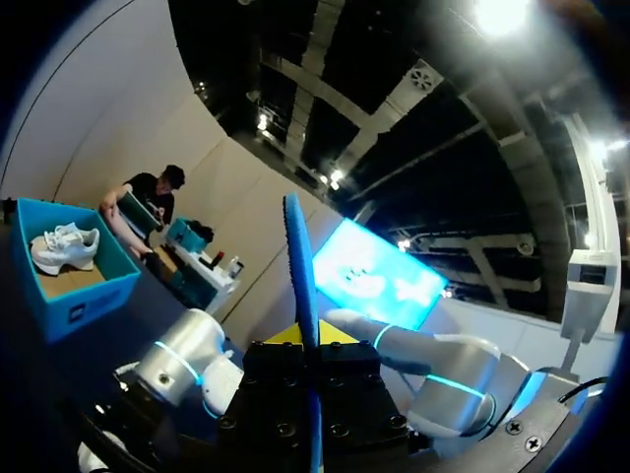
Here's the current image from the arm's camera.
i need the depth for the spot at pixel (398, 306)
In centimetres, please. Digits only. 137.3
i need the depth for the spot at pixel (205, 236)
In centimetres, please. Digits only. 164.4
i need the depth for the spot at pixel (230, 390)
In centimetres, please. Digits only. 26.0
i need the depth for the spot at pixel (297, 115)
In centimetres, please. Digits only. 482.9
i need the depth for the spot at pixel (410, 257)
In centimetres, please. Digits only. 148.1
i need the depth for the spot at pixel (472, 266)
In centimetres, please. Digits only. 501.0
